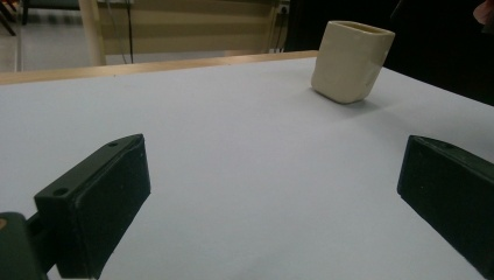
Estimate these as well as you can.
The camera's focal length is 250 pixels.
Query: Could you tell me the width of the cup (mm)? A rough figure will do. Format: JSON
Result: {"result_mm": 95}
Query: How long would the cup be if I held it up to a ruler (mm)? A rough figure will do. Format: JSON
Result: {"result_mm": 136}
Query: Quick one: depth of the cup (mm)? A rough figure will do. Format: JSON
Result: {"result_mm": 347}
